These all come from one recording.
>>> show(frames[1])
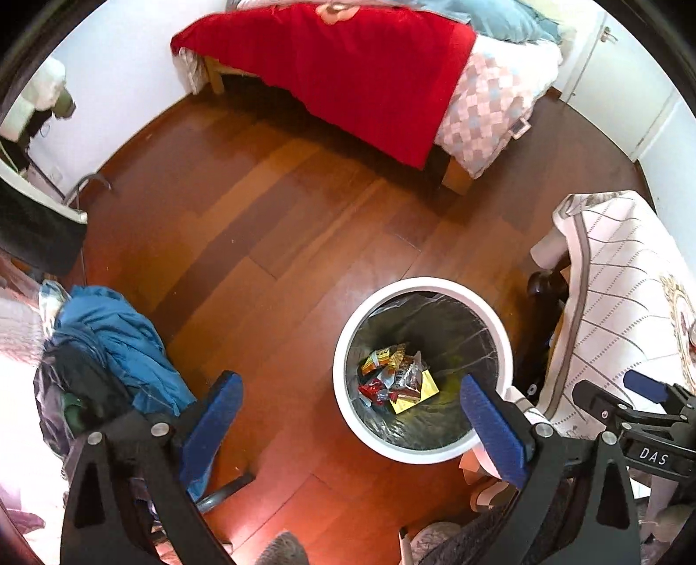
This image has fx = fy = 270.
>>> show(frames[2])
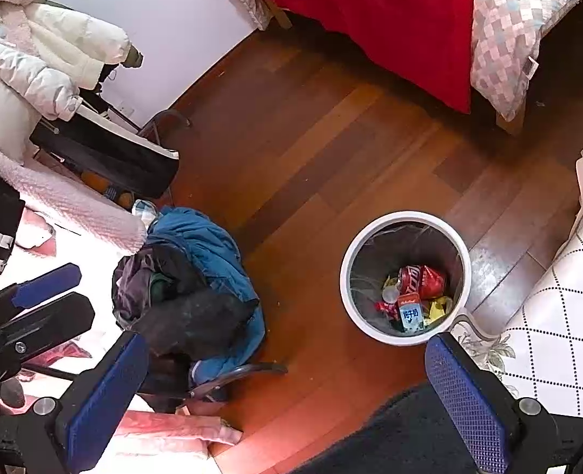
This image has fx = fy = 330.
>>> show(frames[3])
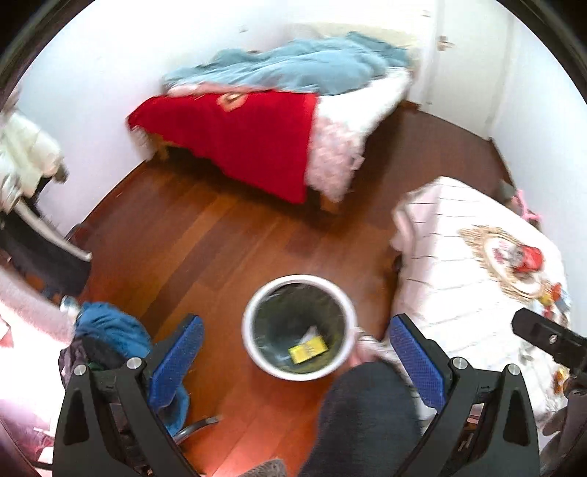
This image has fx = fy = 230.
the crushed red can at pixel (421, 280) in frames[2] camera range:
0.693 meters
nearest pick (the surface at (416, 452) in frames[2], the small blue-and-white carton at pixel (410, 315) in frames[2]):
The surface at (416, 452) in frames[2]
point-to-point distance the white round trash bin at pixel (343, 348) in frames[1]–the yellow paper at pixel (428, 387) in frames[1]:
0.269 meters
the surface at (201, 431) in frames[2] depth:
0.742 meters
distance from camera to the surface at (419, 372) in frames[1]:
0.498 meters
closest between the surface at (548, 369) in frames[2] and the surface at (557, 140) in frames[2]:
The surface at (548, 369) in frames[2]
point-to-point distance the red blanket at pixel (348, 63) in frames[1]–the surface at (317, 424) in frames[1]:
0.896 meters
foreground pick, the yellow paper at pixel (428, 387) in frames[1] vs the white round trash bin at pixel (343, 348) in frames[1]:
The white round trash bin
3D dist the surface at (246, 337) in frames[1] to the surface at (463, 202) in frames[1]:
0.723 meters
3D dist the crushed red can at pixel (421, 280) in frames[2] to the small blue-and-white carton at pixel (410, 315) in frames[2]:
0.081 meters
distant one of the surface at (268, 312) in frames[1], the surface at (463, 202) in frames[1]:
The surface at (463, 202) in frames[1]
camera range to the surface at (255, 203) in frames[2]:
1.162 meters
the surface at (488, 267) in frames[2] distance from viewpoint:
0.728 meters
